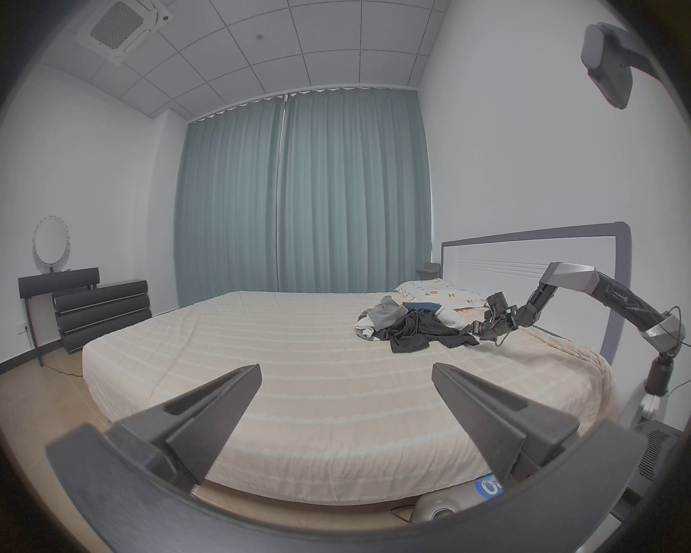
### Not the pixel distance, the real one: how far is the spot at pixel 492,257 from the spot at pixel 201,271? Use a full sentence.
The distance from the spot at pixel 492,257 to the spot at pixel 201,271 is 2.99 m.

### For the spot at pixel 352,184 and the spot at pixel 492,257, which is farther from the camera? Use a full sentence.
Between the spot at pixel 352,184 and the spot at pixel 492,257, the greater distance from the camera belongs to the spot at pixel 352,184.

### the depth at the spot at pixel 427,298? Use a full sentence.
The distance between the camera and the spot at pixel 427,298 comes out to 1.08 m.

### Distance of the spot at pixel 352,184 relative to the spot at pixel 292,250? Use a full sentence.
Between the spot at pixel 292,250 and the spot at pixel 352,184, the distance is 0.98 m.

### Say the depth of the spot at pixel 201,271. Use a full sentence.
The depth at the spot at pixel 201,271 is 2.08 m.

### Estimate depth: the spot at pixel 203,295. Use a full sentence.
Looking through the camera, the spot at pixel 203,295 is about 2.12 m away.

